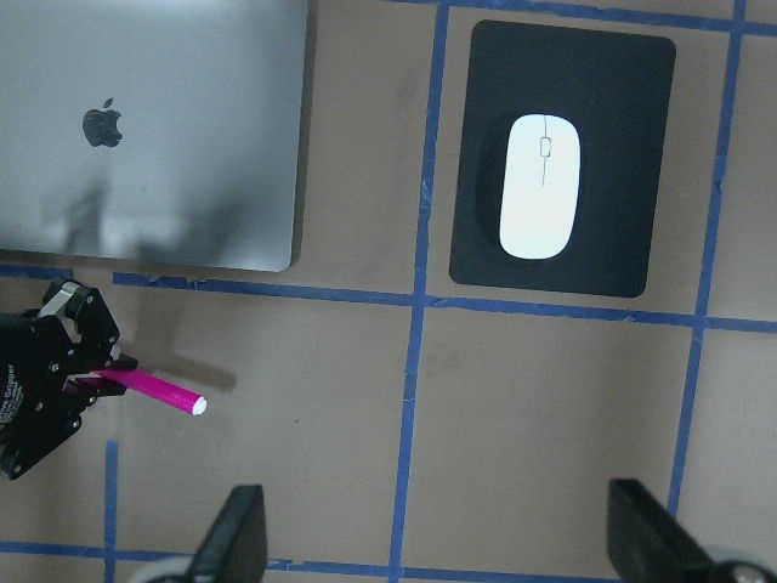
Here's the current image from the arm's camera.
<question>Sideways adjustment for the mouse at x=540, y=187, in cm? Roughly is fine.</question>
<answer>Right by 10 centimeters</answer>
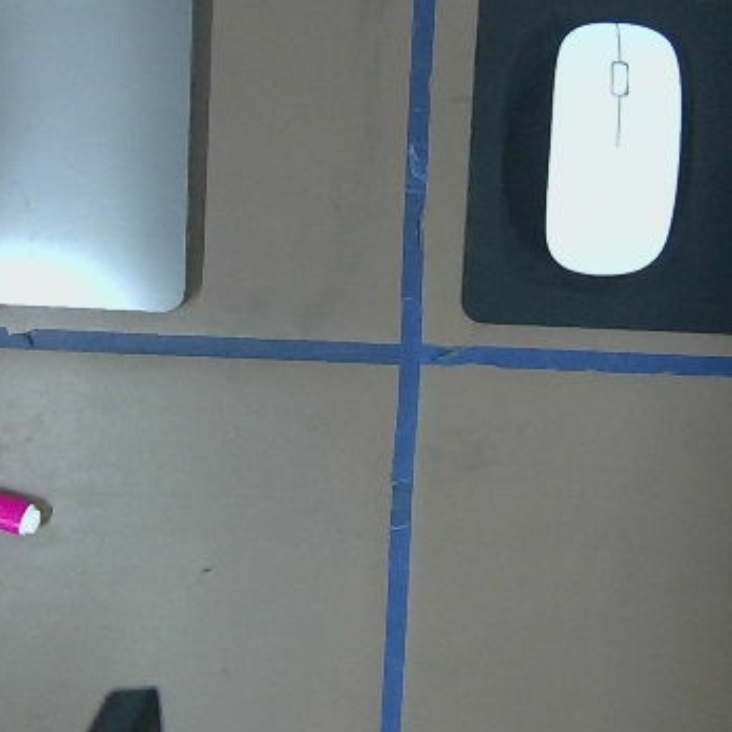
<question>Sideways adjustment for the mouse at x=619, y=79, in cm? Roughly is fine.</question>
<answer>Right by 9 centimeters</answer>
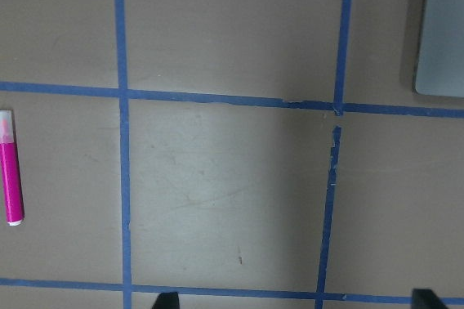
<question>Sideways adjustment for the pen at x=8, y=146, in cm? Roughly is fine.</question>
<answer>Left by 30 centimeters</answer>
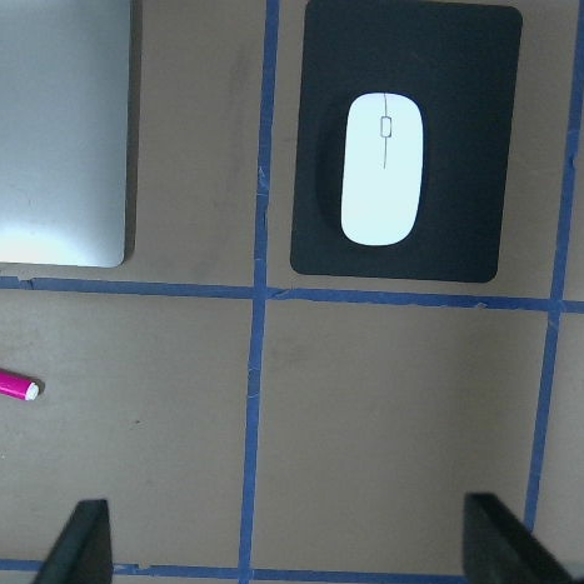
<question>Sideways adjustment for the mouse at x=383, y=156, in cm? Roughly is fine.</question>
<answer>Right by 9 centimeters</answer>
